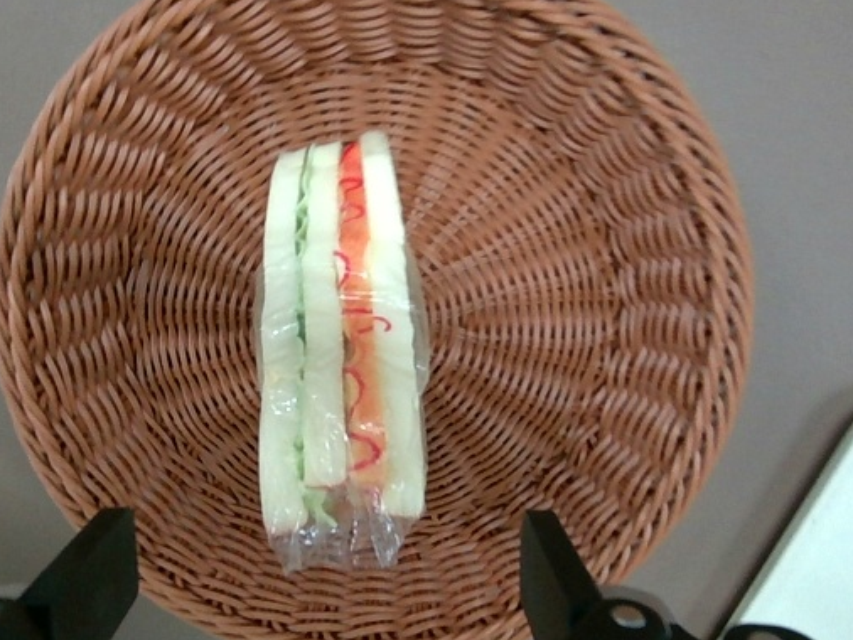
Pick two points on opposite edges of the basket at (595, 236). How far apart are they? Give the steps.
True span ≈ 28.7 cm
Edge pixels: (98, 38), (647, 551)
Span in the image = √((647 - 98)² + (551 - 38)²) = 751 px
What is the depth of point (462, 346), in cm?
29.3
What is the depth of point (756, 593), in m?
0.328
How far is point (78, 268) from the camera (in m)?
0.270
